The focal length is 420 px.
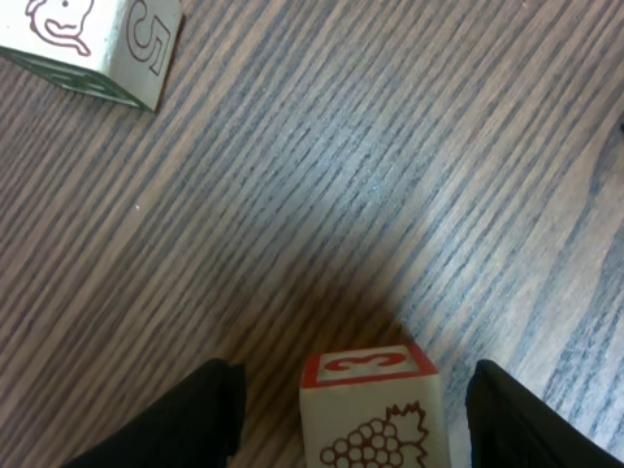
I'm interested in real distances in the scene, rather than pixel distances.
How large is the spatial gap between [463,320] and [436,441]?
38mm

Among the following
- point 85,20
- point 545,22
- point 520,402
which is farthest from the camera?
point 545,22

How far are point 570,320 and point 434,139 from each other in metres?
0.062

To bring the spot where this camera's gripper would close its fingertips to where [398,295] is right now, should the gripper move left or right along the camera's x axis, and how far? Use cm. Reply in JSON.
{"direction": "right", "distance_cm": 1.8}

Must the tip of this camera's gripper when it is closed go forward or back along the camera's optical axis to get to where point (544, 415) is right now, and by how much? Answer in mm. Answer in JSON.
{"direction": "back", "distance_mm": 29}

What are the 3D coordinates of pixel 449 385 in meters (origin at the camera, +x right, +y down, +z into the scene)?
(0.038, 0.041, 0.113)

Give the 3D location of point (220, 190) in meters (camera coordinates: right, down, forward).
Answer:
(-0.025, -0.012, 0.120)

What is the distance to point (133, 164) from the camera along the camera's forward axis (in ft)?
0.400

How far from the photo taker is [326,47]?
11.8cm

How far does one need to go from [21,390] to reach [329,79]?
0.123m

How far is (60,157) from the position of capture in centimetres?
12.4

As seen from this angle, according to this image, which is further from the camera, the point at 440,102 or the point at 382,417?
the point at 440,102

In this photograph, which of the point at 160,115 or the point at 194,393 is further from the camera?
the point at 160,115

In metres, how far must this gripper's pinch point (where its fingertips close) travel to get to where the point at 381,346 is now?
0.024

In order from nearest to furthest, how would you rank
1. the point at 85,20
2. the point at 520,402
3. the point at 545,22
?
the point at 520,402 < the point at 85,20 < the point at 545,22

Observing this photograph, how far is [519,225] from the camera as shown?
4.43 inches

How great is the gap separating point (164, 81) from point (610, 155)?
0.127m

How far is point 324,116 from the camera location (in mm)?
118

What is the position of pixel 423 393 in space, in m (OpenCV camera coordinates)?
(0.023, 0.032, 0.084)

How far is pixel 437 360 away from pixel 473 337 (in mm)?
12

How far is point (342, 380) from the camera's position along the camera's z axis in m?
0.089

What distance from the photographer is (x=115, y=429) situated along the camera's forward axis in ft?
0.395

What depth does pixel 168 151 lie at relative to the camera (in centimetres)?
12.1

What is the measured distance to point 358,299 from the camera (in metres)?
0.116

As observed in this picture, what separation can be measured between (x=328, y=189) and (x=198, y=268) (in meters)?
0.042

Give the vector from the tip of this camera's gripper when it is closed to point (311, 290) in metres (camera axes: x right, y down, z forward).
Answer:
(-0.006, -0.018, 0.022)

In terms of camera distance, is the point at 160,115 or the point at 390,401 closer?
the point at 390,401
